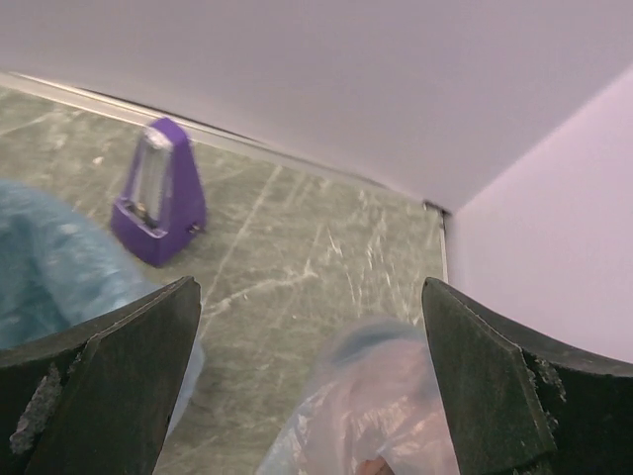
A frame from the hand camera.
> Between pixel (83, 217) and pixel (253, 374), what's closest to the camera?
Pixel (83, 217)
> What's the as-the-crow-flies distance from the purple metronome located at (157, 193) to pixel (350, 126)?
13.3 in
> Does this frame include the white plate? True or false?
False
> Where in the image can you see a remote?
Can't see any remote
